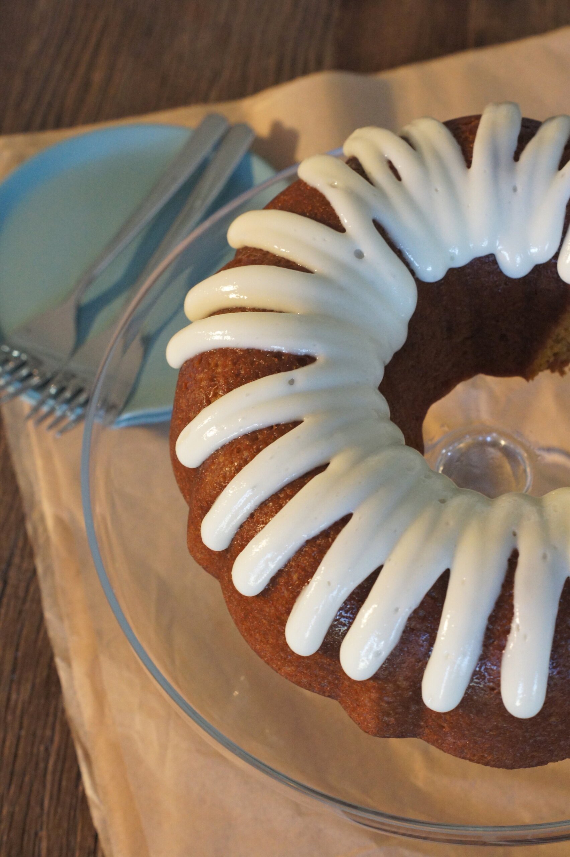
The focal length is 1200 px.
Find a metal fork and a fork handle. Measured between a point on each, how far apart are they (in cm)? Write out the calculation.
Metal fork: pixel (133, 343), depth ≈ 51.1 cm
Fork handle: pixel (194, 209), depth ≈ 55.4 cm
Difference across the image ≈ 6.9 cm
Depth difference = 55.4 − 51.1 = 4.3 cm
Total distance = √(difference across the image² + depth difference²) = √(6.9² + 4.3²) = 8.1 cm
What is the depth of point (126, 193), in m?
0.585
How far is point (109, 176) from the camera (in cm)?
58.9
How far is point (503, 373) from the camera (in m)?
0.489
